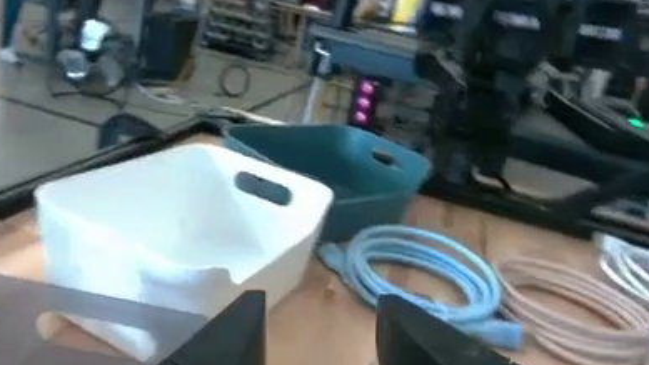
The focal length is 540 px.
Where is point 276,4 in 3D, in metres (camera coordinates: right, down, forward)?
(-0.349, -1.233, 3.829)

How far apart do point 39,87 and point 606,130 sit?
286.5 centimetres

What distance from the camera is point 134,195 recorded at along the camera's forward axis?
385 mm

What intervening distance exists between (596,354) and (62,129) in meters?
2.522

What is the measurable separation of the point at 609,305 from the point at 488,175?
0.259 metres

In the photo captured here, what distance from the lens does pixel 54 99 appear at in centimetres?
272.8

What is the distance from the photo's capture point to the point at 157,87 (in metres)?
3.157

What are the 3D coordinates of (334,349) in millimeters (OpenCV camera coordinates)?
(5, 95, 302)

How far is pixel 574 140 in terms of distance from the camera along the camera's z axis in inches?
29.21

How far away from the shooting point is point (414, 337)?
0.279ft

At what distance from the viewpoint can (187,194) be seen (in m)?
0.427

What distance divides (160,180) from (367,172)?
261mm

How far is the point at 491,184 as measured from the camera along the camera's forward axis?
0.668 meters

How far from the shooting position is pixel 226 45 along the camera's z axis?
154.49 inches

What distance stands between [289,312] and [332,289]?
0.040 meters

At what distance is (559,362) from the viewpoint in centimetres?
37.3

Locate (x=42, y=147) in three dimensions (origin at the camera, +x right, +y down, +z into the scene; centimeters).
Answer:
(-122.5, -15.4, 224.8)

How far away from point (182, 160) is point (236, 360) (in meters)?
0.380
